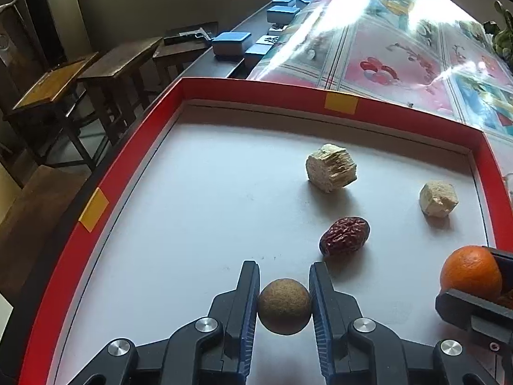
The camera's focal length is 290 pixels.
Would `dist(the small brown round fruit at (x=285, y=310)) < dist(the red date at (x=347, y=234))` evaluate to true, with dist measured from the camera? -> yes
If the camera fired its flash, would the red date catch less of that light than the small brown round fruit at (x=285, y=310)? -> yes
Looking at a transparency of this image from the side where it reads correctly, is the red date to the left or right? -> right
